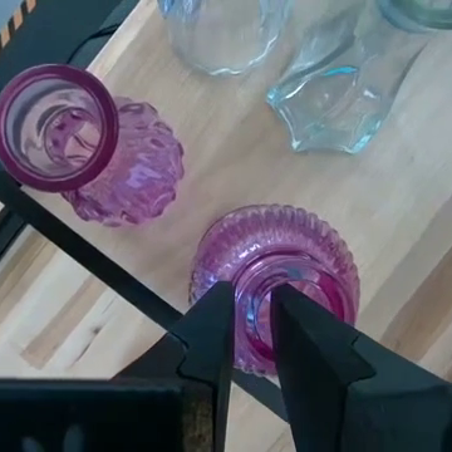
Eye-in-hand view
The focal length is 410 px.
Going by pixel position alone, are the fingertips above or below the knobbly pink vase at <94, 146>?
The fingertips appear below the knobbly pink vase at <94, 146> in the picture.
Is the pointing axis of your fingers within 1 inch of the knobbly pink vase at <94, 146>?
No.
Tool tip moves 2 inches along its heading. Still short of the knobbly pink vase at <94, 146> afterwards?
No.
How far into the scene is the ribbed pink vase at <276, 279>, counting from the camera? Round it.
4 inches from the camera.
